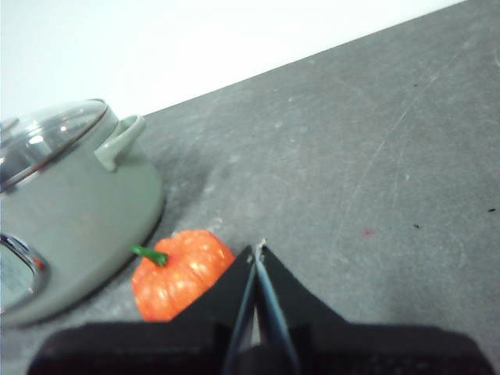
Question: To pan the camera from the lid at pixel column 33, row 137 toward the orange pumpkin, which way should it not turn, right or left?
A. right
B. left
Answer: B

Question: If the lid were turned to face the orange pumpkin, would it be facing to the left or right in the photo?
A. right
B. left
Answer: A

